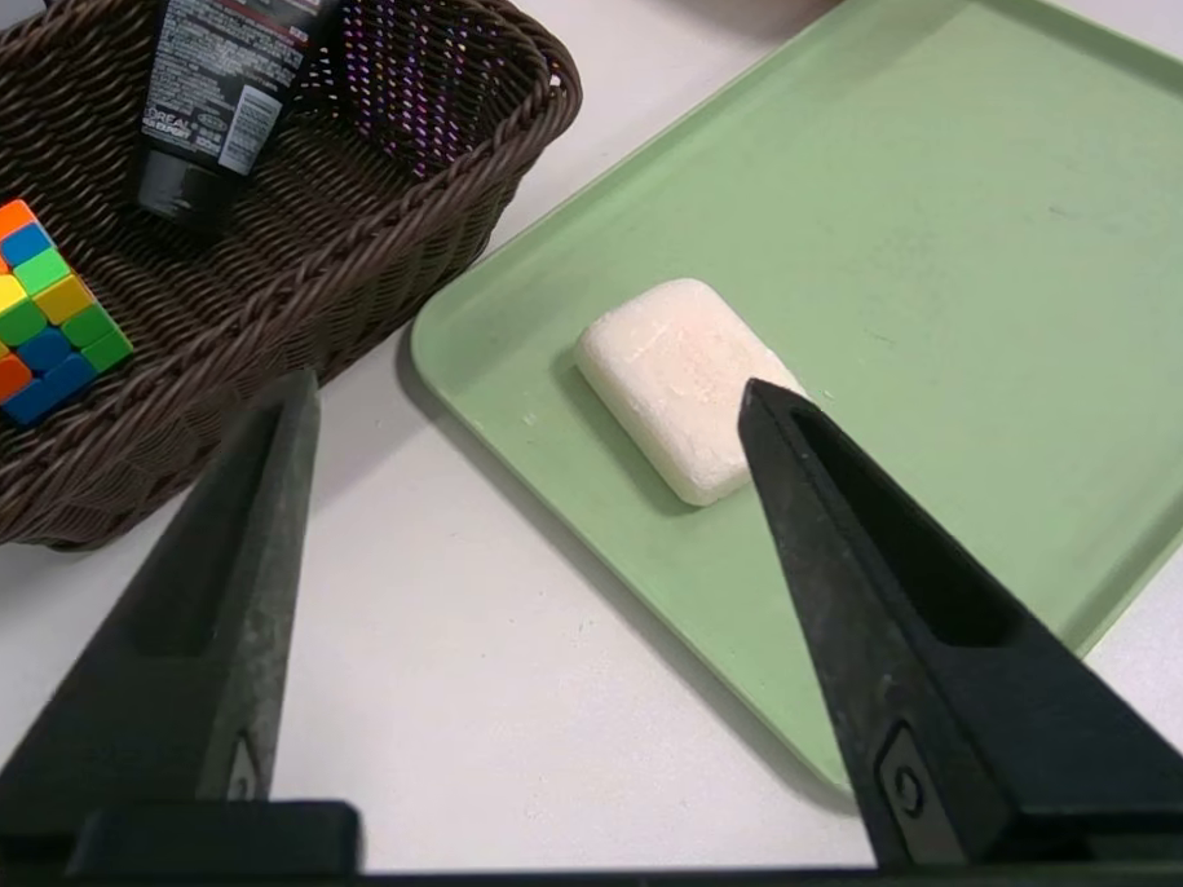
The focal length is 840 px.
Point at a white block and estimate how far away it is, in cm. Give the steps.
Pixel: (672, 354)
Edges: (630, 434), (754, 335)
Apparent size = √((754 - 630)² + (434 - 335)²) = 159 px
Physical size ≈ 6.2 cm
Distance = focal length × physical size / apparent size = 840 × 6.2 / 159 = 32.8 cm
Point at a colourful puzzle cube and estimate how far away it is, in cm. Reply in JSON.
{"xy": [12, 316], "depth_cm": 31.3}
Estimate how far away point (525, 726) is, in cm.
28.7
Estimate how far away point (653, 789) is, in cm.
27.4
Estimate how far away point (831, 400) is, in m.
0.337
